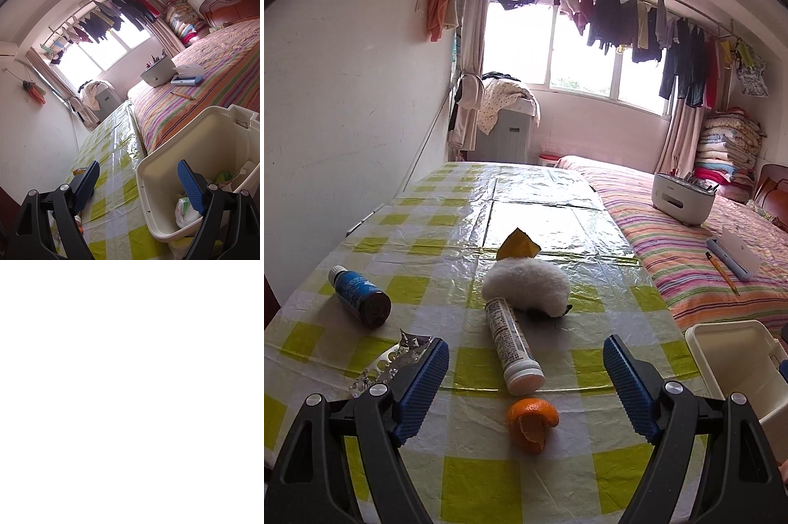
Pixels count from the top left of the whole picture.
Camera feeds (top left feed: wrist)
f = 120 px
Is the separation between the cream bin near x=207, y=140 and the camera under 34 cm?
yep
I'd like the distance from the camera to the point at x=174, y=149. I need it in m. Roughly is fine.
0.23
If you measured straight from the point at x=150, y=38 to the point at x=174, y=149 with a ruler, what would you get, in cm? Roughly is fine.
293
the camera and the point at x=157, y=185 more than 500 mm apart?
nope
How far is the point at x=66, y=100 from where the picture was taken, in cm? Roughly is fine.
167
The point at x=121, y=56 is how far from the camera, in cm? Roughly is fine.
238
